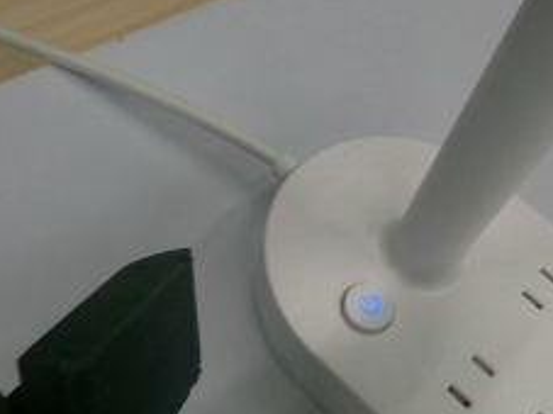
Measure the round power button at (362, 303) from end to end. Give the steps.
True size ≈ 1.6 cm
Edges: (348, 289), (386, 327)
Size in pixels = √((386 − 348)² + (327 − 289)²) = 54 px
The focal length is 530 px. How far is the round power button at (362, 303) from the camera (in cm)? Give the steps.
Distance = focal length × true size ÷ size in pixels = 530 × 1.6 ÷ 54 = 15.7 cm
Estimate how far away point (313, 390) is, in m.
0.164
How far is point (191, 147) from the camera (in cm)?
21.0
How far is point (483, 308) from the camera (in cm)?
16.7
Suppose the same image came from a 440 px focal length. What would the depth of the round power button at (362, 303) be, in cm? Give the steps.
Distance = focal length × true size ÷ size in pixels = 440 × 1.6 ÷ 54 = 13.0 cm
